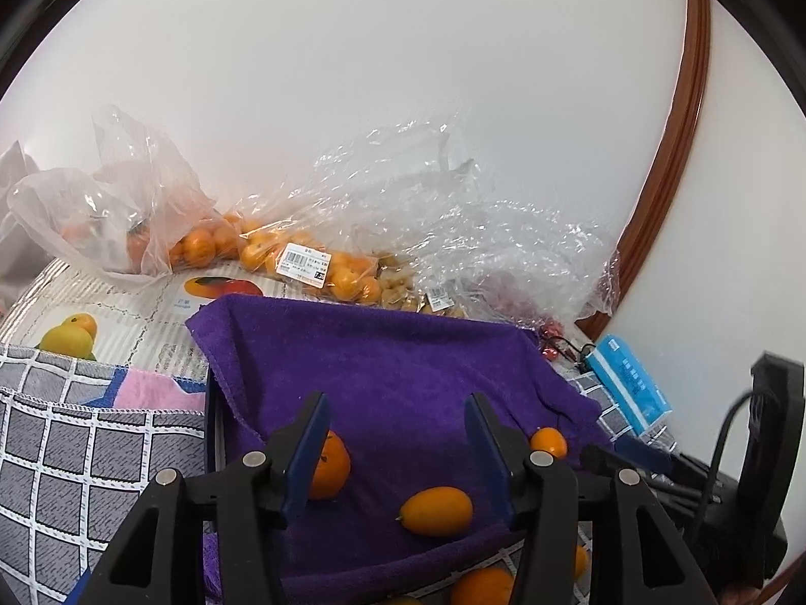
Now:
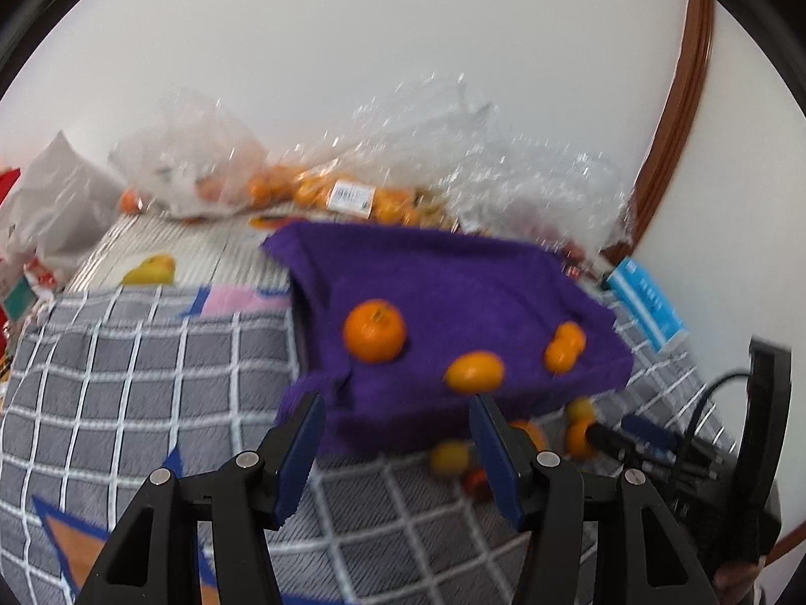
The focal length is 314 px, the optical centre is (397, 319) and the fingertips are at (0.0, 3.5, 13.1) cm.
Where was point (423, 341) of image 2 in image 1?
[375, 462]
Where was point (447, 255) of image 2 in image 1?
[411, 341]
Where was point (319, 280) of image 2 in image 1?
[249, 377]
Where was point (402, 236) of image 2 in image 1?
[358, 318]
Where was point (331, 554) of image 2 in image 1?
out of view
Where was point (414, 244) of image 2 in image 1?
[372, 328]
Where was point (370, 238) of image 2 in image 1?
[320, 320]
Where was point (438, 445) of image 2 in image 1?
[388, 604]
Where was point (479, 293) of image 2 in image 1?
[447, 389]
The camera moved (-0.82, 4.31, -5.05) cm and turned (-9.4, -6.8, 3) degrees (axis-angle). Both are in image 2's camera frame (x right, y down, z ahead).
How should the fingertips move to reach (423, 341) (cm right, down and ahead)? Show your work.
In image 1: (375, 462)
Lens distortion: too large to triangulate
Estimated depth ≈ 25.2 cm
Right of the camera = (x - centre x) × depth / focal length = (423 - 397) × 25.2 / 314 = 2.1 cm
Down from the camera = (y - centre y) × depth / focal length = (341 - 319) × 25.2 / 314 = 1.8 cm
From the fingertips = (right, down, depth) - fingertips = (2.1, 1.8, 25.2) - (0.0, 3.5, 13.1) = (2.1, -1.7, 12.1) cm
Between the fingers? no
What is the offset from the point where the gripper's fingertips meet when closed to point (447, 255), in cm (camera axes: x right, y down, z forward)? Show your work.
In image 1: (411, 341)
Lens distortion: small
Without the rotation = (411, 341) rotated by (9.4, 6.8, -3) degrees = (449, 288)
Shift in y = 288 - 255 = 33 px
Pixels from centre = 288 - 319 = -31 px
Depth = (focal length × move down - pixels from centre × move ahead) / shift = (314 × 4.31 - (-31) × (-5.05)) / 33 = (1353.34 - 156.55) / 33 = 1196.79 / 33 = 36.3 cm
Right of the camera ≈ 5.8 cm
Down from the camera ≈ -7.5 cm
From the fingertips = (right, down, depth) - fingertips = (5.8, -7.5, 36.3) - (0.0, 3.5, 13.1) = (5.8, -11.0, 23.2) cm
Between the fingers? no
